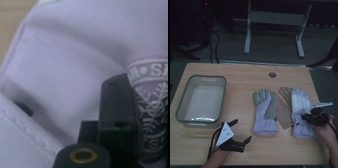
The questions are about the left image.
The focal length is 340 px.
What's the z-distance of the surface at (47, 5) from the camera? Report lengths in millimeters. Number only.
107
Could you estimate how far the surface at (25, 41) is from the camera? Report lengths in millimeters. Number only.
117
Would you say the surface at (17, 125) or the surface at (13, 14) is farther from the camera?
surface at (13, 14)
Tell me the distance between the camera and the surface at (167, 41). Report lengths in millimeters. Number only.
96
Camera-to-surface at (148, 19) range? Report lengths in millimeters. Number only.
95
